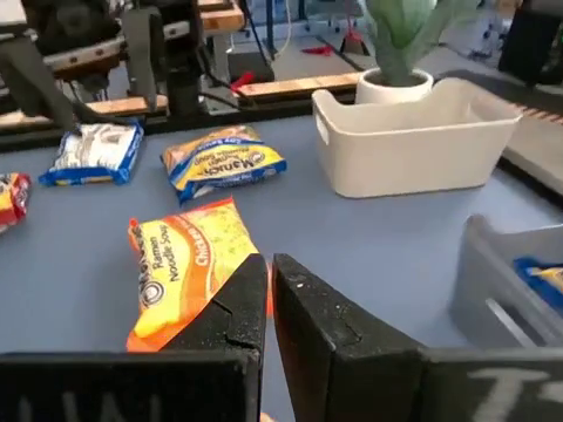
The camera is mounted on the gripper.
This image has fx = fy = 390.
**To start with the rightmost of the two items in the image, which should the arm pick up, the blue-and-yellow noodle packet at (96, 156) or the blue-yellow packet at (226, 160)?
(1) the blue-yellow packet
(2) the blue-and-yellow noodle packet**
1

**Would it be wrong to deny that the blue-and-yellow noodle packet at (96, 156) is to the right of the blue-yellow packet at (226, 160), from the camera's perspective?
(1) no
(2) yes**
1

